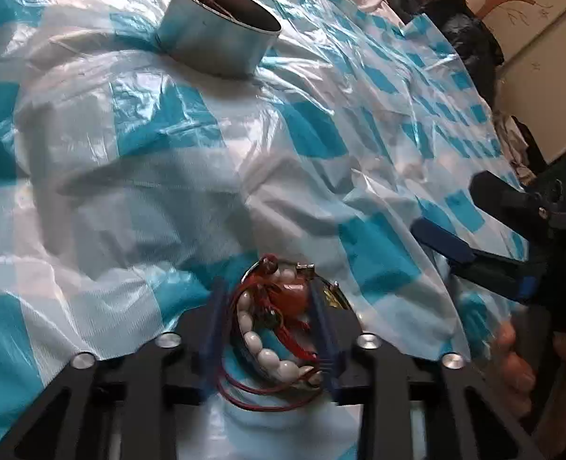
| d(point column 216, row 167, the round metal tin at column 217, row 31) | 11.1 centimeters |
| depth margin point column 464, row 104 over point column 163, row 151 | 53.8 centimeters |
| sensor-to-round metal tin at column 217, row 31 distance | 16.4 centimeters |
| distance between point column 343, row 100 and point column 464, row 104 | 66.4 centimeters |
